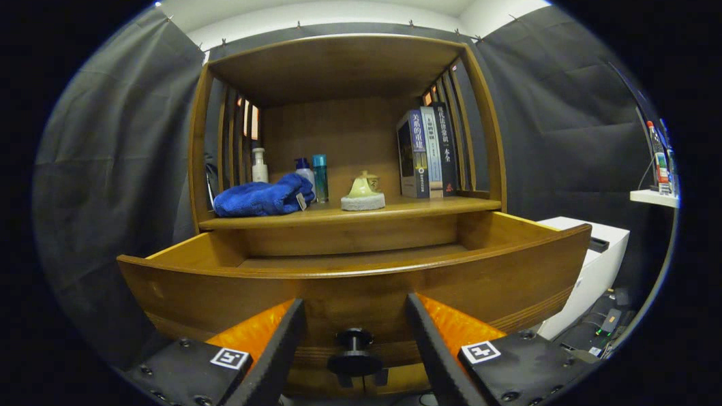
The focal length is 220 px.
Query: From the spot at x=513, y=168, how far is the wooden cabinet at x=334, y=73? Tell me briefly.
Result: That's roughly 143.1 centimeters.
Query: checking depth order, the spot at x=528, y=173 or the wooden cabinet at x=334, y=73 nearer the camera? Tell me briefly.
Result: The wooden cabinet at x=334, y=73 is closer.
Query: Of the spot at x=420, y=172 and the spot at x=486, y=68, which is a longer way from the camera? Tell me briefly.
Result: The spot at x=486, y=68 is further away.
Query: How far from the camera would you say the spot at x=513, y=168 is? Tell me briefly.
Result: The camera is 132.5 centimeters from the spot at x=513, y=168.
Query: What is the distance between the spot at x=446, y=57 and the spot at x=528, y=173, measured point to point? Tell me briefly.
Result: About 131.0 centimeters.
